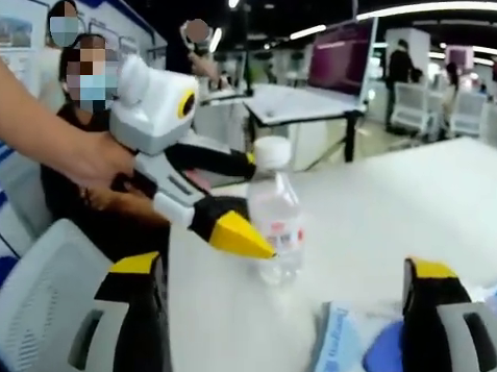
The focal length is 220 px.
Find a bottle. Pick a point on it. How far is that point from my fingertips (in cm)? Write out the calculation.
Where the fingertips would meet: at (298, 252), depth ≈ 12.8 cm
Bottle: at (275, 215), depth ≈ 19.7 cm
Forward = object depth - fingertip depth = 19.7 - 12.8 = 6.9 cm
Right of the fingertips ≈ -1.5 cm
Down from the fingertips ≈ -0.7 cm
Straight-line distance = √(forward² + right² + down²) = √(6.9² + (-1.5)² + (-0.7)²) = 7.1 cm
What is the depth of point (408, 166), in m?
0.53
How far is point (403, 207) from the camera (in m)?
0.37
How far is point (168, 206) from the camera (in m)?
0.13
